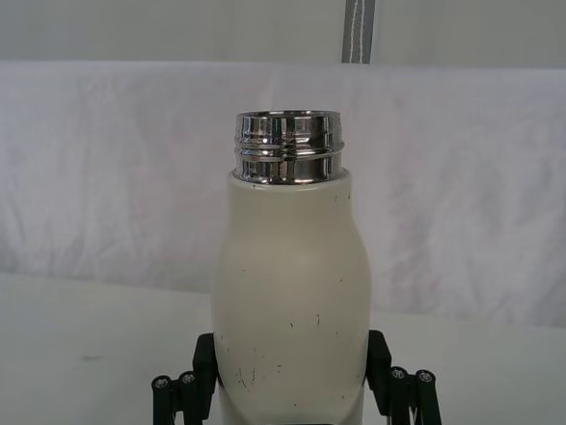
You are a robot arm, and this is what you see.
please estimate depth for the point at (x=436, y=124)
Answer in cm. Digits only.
48.7
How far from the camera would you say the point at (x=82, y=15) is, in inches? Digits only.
30.2
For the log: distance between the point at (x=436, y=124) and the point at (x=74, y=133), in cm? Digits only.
50.6
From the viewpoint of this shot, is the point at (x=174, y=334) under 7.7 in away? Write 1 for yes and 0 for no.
0
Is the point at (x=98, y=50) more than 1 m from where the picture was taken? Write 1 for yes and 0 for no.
0
